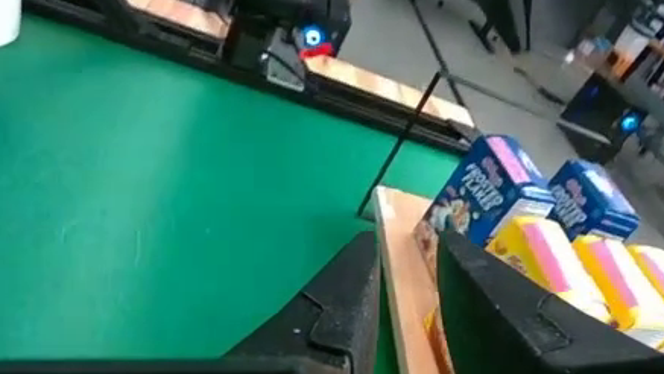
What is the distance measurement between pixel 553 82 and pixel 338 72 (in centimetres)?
431.2

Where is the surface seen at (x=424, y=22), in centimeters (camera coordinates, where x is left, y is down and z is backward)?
(-83.7, -148.2, -432.9)

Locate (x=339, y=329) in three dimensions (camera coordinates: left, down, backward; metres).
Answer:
(-0.001, 0.018, -0.064)

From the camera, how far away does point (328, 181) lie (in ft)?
1.841

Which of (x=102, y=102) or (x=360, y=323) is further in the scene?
(x=102, y=102)

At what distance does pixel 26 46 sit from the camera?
54.3cm

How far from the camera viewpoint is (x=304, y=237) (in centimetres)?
47.6

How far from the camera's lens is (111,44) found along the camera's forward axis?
0.611m

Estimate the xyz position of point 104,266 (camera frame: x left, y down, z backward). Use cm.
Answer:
(16.5, 5.8, -37.4)

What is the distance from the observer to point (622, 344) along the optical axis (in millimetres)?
59

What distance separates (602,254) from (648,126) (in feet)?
12.199

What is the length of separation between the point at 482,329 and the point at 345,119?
62.7 centimetres

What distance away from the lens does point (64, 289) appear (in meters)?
0.349

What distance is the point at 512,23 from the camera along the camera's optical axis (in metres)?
0.295

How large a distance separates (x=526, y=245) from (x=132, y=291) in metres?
0.276

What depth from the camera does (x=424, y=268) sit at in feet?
1.438

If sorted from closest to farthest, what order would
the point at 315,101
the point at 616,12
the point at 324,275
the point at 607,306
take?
the point at 324,275
the point at 607,306
the point at 315,101
the point at 616,12

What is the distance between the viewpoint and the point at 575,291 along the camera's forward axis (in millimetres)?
273

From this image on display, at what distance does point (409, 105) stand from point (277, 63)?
0.722ft

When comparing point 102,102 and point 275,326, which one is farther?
point 102,102

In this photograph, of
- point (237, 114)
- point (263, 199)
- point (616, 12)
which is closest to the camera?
point (263, 199)

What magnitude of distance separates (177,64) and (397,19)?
12.211ft

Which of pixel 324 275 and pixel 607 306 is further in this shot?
pixel 607 306
